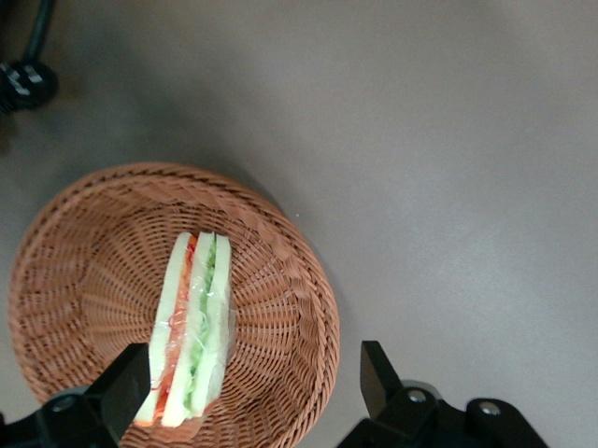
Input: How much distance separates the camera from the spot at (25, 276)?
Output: 0.311 meters
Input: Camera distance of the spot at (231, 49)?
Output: 0.309 meters
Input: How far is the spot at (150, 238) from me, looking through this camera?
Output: 0.331 meters
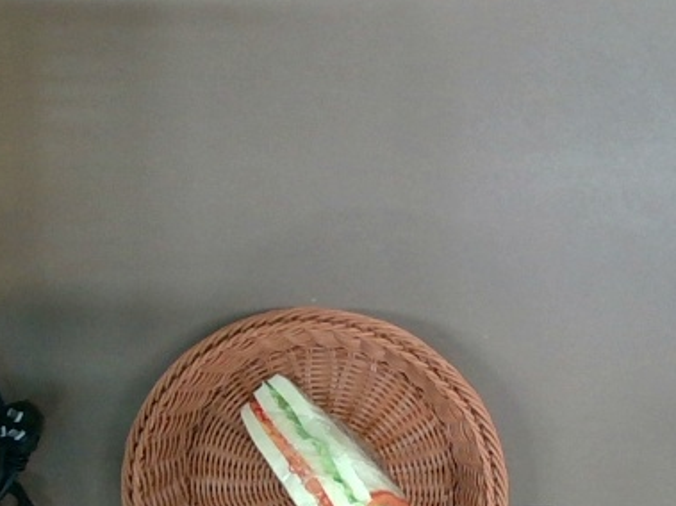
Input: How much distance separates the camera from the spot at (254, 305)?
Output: 0.566 meters
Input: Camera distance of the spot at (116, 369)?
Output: 0.583 meters
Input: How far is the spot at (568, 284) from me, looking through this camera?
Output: 0.536 meters
